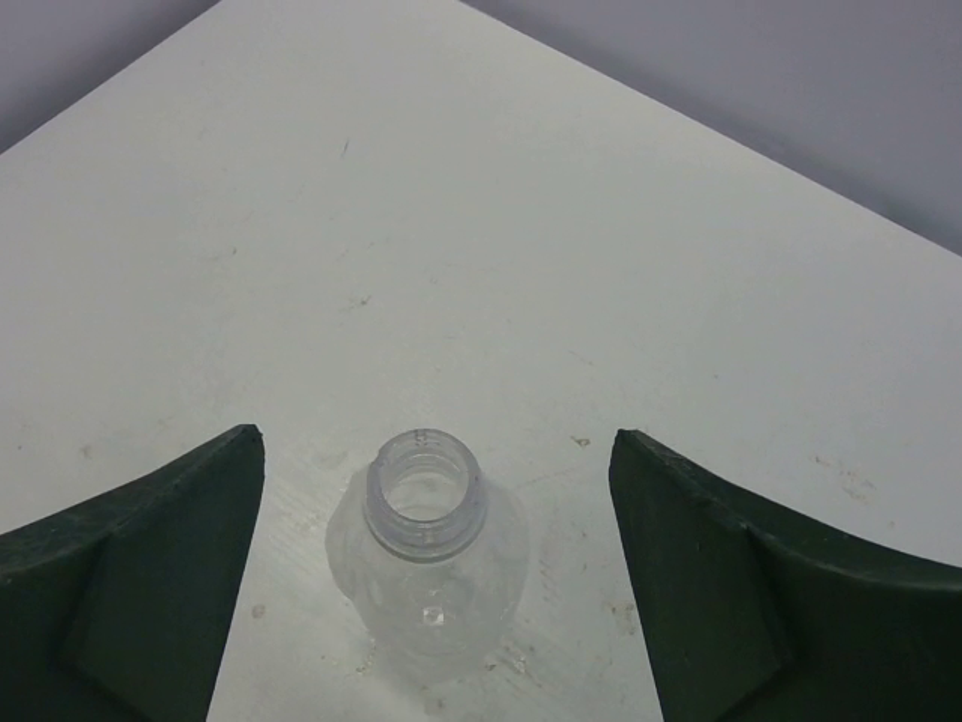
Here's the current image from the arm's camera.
Is 34 mm more than the distance from the fingertips to the bottle seen at column 424, row 530? Yes or no? -> Yes
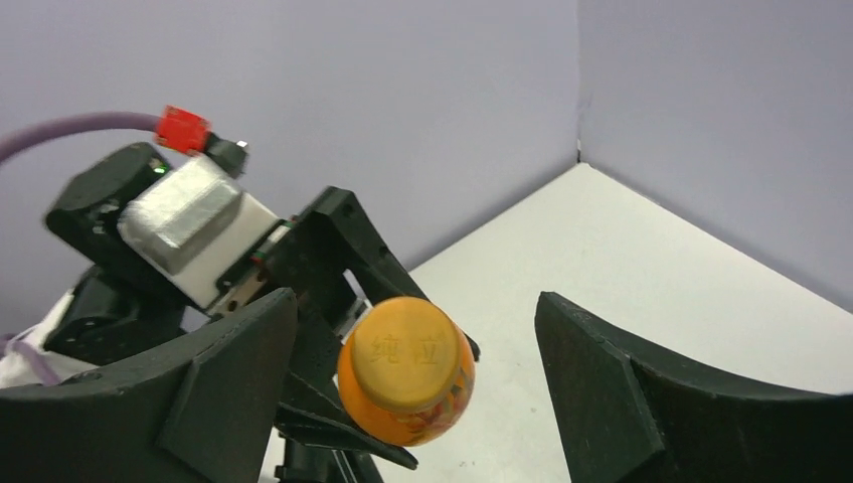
Is 50 mm more than the distance from the fingertips to the squat orange bottle seen at column 406, row 357? Yes or no? -> Yes
